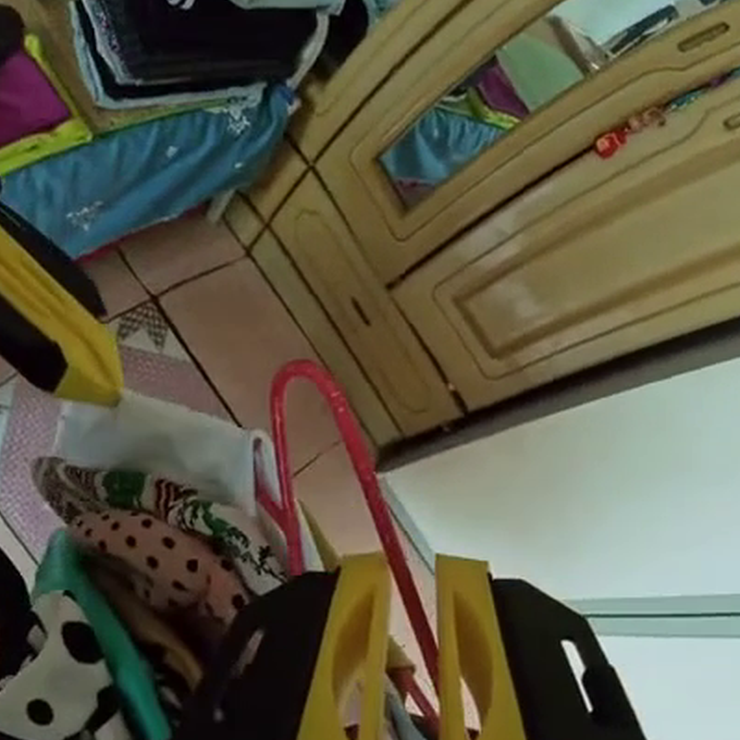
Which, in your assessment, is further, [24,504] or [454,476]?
[454,476]

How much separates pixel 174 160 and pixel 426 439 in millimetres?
1214

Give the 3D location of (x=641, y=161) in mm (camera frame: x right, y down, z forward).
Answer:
(558, -497, 1055)

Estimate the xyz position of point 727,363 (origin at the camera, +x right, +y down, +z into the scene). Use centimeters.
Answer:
(74.0, -7.1, 96.8)

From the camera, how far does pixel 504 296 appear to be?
4.722 ft

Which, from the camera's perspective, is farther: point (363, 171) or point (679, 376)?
point (363, 171)

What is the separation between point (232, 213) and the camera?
2017 millimetres

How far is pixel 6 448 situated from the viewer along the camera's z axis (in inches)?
52.64

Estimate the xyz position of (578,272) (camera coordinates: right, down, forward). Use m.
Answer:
(0.501, -0.266, 1.270)

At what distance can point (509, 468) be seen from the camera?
5.001 feet

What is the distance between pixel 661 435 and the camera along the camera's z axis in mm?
1133

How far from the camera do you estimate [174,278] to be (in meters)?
1.86

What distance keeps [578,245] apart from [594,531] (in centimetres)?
80.1

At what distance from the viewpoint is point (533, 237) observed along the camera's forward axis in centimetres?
130.9

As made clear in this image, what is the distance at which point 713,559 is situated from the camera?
1.12 metres

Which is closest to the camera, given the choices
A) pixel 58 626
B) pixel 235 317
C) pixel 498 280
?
pixel 58 626

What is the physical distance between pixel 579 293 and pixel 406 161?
606 millimetres

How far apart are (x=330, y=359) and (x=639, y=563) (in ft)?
4.30

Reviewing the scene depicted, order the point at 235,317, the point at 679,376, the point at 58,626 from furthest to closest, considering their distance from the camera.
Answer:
the point at 235,317 > the point at 679,376 > the point at 58,626

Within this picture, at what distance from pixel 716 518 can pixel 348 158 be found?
1417mm

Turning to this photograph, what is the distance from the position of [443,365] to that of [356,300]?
37.1 cm

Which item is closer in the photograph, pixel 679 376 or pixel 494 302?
pixel 679 376

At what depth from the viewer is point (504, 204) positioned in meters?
1.32
